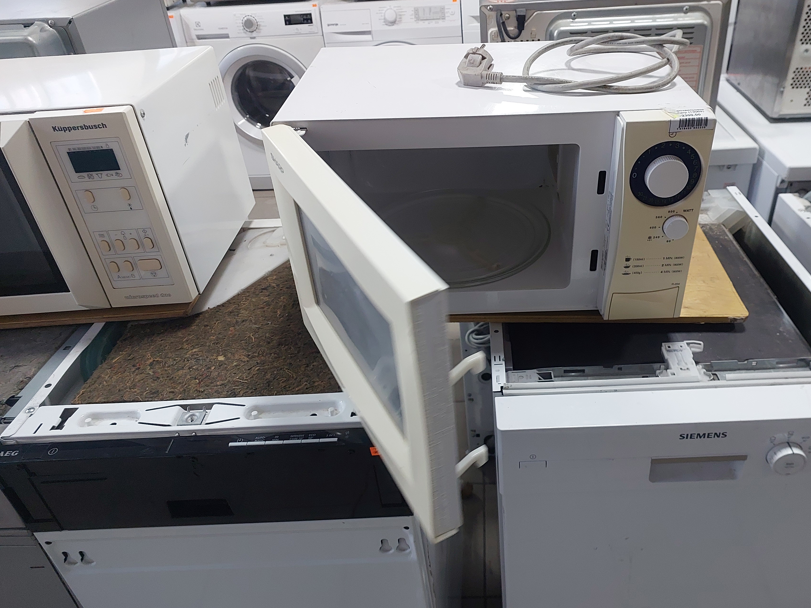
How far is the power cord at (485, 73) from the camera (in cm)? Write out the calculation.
Edge pixels: (458, 66), (679, 62)
Actual size ≈ 26.8 cm
Apparent size = sqrt((679 - 458)^2 + (66 - 62)^2) = 221 px
Focal length ≈ 630 px
Distance = focal length * actual size / apparent size = 630 * 26.8 / 221 = 76.4 cm
